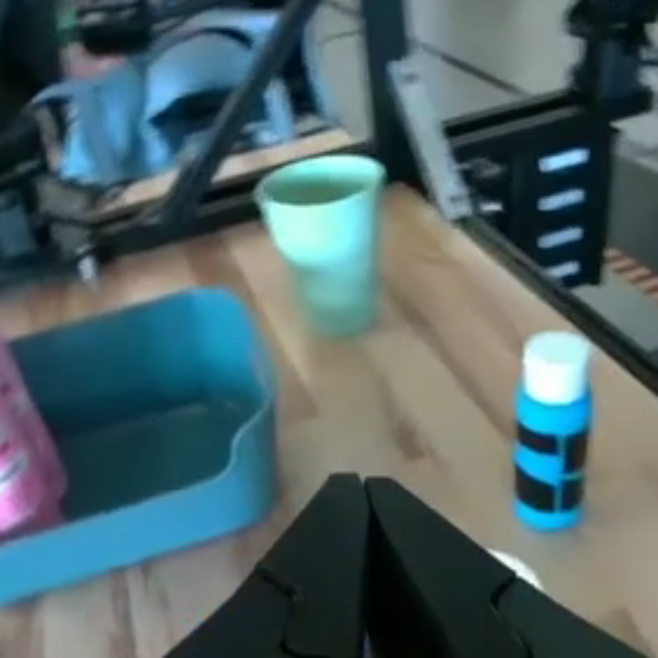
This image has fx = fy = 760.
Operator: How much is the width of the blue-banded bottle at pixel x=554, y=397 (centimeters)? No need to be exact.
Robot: 3
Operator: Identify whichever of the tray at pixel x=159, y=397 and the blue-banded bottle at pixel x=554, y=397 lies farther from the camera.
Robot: tray
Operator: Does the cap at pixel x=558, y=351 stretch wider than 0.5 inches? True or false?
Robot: true
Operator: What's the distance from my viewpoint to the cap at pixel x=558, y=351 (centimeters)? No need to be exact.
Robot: 32
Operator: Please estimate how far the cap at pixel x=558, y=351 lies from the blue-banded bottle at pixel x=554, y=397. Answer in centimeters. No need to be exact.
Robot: 2
